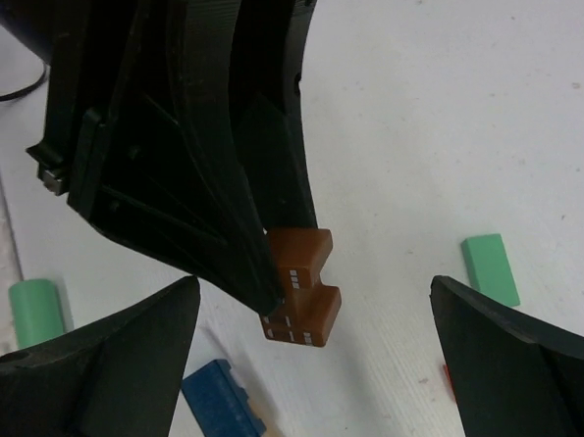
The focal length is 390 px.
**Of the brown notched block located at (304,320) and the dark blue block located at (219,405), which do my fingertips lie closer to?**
the brown notched block

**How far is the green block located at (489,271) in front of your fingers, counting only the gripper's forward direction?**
roughly 84 millimeters

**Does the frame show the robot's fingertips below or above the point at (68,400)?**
above

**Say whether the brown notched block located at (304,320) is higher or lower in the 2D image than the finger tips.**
lower

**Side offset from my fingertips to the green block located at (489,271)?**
right by 131 millimeters

